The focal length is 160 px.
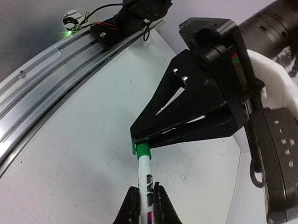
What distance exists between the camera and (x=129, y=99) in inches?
14.16

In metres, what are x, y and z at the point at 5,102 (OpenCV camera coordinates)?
(-0.221, -0.016, 0.187)

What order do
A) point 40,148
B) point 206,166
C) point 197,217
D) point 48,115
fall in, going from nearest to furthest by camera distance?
point 40,148, point 48,115, point 197,217, point 206,166

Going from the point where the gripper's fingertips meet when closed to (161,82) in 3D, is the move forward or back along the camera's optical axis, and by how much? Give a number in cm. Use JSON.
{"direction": "forward", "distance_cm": 4.5}

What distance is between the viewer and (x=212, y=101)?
9.6 centimetres

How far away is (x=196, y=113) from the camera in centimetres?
10.4

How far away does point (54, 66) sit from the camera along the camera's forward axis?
0.838 feet

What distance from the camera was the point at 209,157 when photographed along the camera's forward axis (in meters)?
0.504

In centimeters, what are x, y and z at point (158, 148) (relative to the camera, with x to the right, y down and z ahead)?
(3.2, 8.6, 37.4)

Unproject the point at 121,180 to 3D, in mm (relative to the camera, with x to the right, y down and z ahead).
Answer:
(-47, 131, 292)

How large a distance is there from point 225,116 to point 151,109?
60 mm

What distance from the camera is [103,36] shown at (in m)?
0.330

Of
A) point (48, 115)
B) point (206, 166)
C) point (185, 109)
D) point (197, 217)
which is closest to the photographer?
point (185, 109)

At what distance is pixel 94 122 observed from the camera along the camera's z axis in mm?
292

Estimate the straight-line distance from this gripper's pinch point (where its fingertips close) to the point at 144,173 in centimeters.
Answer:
1.5

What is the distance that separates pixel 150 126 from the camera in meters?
0.120

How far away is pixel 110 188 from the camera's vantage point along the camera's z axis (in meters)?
0.273

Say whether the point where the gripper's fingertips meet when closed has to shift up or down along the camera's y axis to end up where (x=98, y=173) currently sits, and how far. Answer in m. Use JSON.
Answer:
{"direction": "down", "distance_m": 0.057}

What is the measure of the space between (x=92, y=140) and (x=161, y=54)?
0.347 meters

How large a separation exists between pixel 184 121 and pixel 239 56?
2.24 inches

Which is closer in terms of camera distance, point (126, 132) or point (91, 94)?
point (91, 94)

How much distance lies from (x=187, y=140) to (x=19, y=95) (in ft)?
0.842

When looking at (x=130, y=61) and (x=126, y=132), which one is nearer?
(x=126, y=132)

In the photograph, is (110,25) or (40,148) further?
(110,25)

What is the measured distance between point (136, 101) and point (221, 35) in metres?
0.305

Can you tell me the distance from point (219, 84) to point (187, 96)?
2.3 centimetres

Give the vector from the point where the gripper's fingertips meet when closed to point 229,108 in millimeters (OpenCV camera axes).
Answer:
(56, -54, 8)
